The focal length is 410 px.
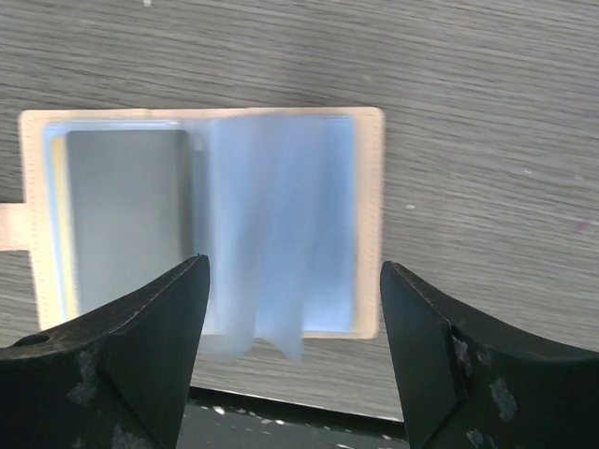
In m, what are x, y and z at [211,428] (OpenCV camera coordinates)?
(-0.045, 0.103, 0.202)

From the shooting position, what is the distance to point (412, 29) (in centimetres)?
17.1

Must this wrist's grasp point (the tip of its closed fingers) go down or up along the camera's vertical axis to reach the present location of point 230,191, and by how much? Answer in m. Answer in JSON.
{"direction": "up", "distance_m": 0.032}

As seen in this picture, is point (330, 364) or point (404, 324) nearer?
point (404, 324)

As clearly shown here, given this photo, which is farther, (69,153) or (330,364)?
(330,364)

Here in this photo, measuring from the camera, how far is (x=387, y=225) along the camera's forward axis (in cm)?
18.5

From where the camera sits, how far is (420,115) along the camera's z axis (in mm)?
177

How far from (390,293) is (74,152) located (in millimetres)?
146

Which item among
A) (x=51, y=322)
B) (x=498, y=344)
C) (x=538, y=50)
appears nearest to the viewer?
(x=498, y=344)

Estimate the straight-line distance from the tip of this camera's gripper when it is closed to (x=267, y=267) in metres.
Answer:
0.034

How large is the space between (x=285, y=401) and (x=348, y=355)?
0.129 ft

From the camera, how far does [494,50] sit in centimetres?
17.2

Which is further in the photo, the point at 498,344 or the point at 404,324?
the point at 404,324

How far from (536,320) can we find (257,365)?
0.444ft

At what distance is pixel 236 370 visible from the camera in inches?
7.77

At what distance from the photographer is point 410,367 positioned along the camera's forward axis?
11.1 centimetres

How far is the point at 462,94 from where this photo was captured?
0.574 ft

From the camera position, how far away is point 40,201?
179 millimetres

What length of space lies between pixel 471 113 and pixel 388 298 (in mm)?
95

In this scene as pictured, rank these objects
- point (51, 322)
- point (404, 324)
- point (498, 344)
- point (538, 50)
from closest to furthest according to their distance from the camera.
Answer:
point (498, 344)
point (404, 324)
point (538, 50)
point (51, 322)

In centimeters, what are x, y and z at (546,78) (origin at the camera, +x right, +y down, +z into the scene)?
(10.7, -6.3, 17.3)

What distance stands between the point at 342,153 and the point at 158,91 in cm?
8.5

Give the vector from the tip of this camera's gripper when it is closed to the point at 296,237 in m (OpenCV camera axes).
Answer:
(0.002, -0.012, 0.030)

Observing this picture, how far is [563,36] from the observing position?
0.171 m

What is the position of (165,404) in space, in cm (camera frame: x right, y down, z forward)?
(-3.5, 4.7, 10.6)

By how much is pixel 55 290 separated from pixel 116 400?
0.436ft

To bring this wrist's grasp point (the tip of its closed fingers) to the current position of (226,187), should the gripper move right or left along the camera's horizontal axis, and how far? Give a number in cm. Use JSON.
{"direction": "left", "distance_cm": 2.9}
